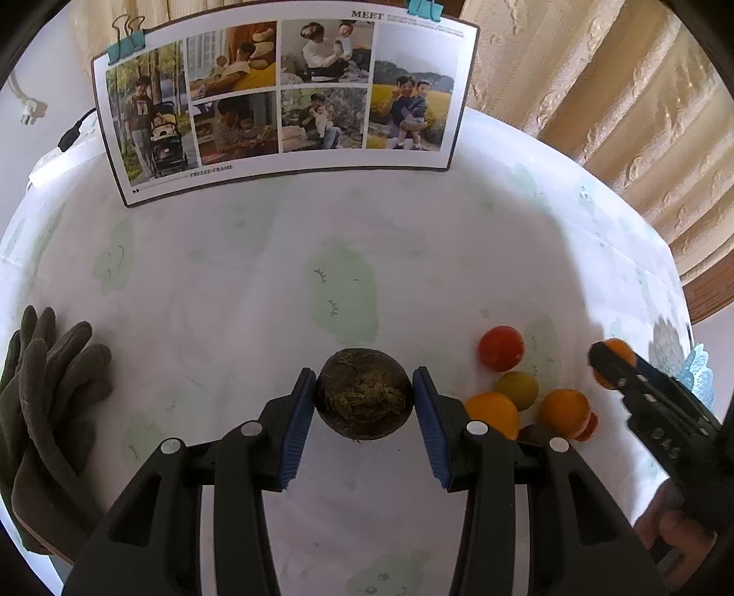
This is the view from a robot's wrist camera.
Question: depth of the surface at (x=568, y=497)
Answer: 4.3 centimetres

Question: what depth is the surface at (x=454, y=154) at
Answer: 24.6 centimetres

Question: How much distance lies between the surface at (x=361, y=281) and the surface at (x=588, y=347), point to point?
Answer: 20.7 centimetres

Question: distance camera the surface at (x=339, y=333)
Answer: 16.2 centimetres

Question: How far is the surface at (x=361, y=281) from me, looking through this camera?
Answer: 17.7 centimetres

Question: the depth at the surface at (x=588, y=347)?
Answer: 18.9 centimetres

